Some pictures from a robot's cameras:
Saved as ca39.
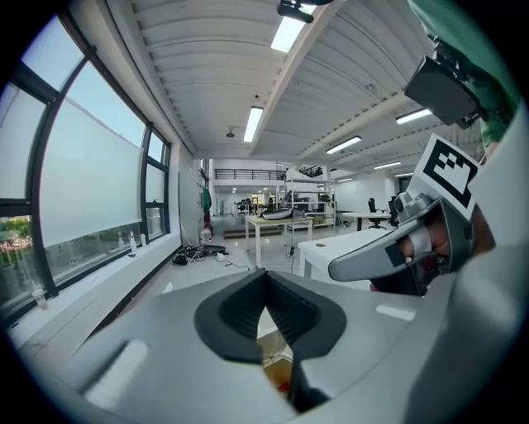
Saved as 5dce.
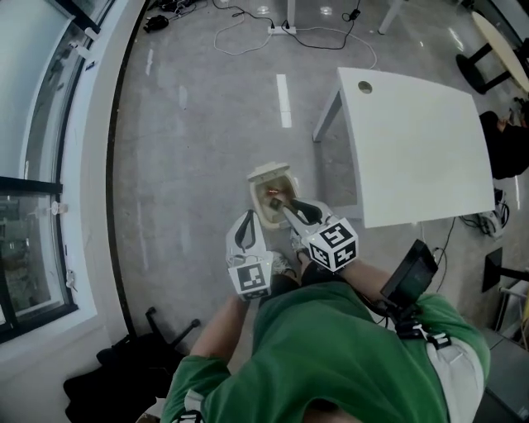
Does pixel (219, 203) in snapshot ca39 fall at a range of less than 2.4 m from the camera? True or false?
false
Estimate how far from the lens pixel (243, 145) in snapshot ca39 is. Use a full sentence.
Looking through the camera, pixel (243, 145) in snapshot ca39 is about 3.72 m away.
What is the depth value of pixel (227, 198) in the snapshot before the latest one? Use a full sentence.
From where the picture was taken, pixel (227, 198) in the snapshot before the latest one is about 4.92 m away.
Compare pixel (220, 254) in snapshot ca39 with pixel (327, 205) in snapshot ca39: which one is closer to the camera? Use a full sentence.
From the camera's viewpoint, the closer of pixel (220, 254) in snapshot ca39 and pixel (327, 205) in snapshot ca39 is pixel (220, 254) in snapshot ca39.
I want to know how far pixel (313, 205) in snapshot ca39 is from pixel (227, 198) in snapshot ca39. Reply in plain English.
Straight-line distance, pixel (313, 205) in snapshot ca39 to pixel (227, 198) in snapshot ca39: 3.40 m.
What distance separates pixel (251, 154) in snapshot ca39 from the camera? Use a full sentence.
Pixel (251, 154) in snapshot ca39 has a depth from the camera of 4.03 m.
